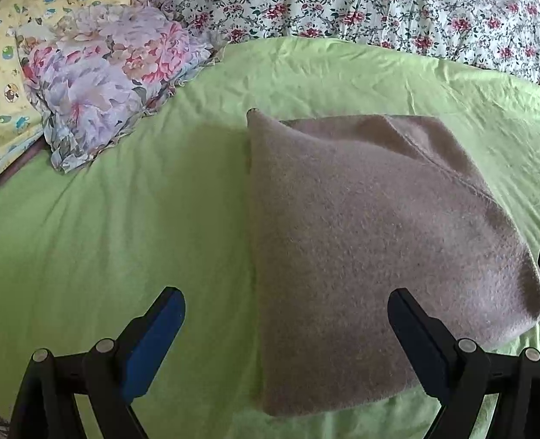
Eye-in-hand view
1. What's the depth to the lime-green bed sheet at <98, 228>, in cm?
~25.0 centimeters
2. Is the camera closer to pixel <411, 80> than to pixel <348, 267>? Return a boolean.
false
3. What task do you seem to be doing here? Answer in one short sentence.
You seem to be folding or spreading out a piece of cloth on a bed.
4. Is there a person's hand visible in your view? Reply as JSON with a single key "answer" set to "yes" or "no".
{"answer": "no"}
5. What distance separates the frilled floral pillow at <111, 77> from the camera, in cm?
~31.9 centimeters
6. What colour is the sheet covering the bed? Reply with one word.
Green
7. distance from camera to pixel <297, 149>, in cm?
~22.8 centimeters
